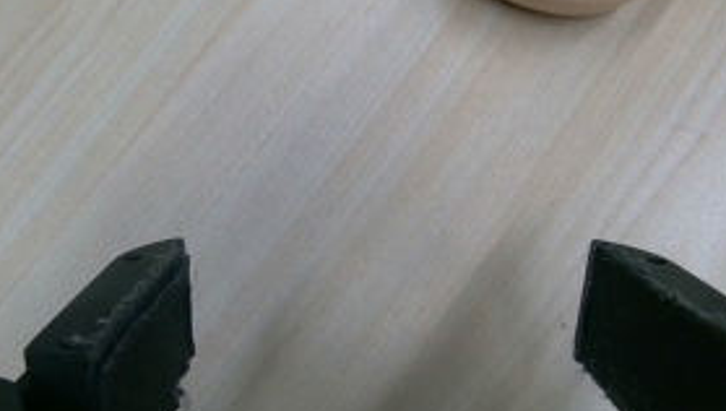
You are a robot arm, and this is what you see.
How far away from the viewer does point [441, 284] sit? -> 0.131m
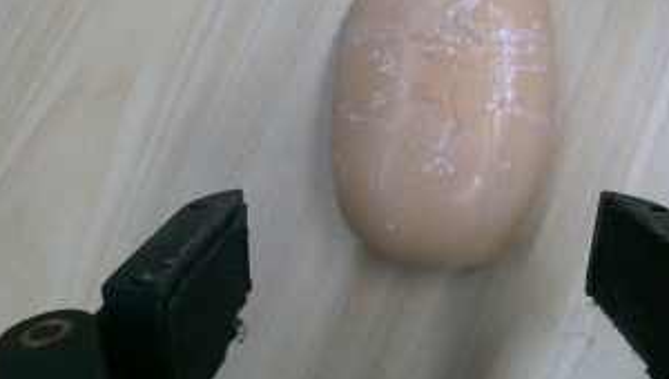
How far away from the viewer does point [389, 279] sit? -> 0.141m
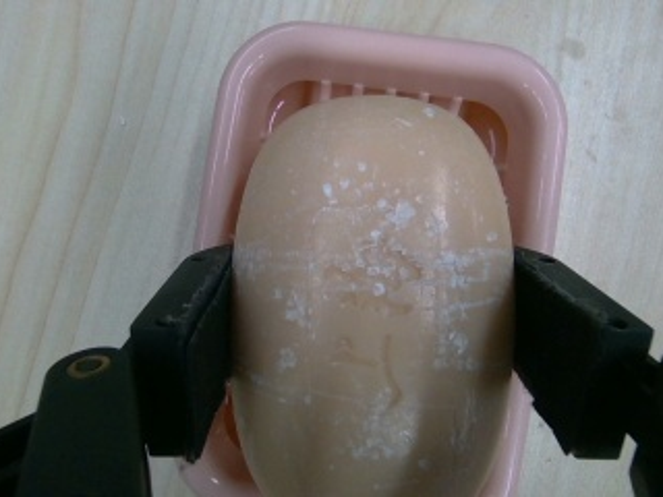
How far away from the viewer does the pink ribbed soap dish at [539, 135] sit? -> 0.106m
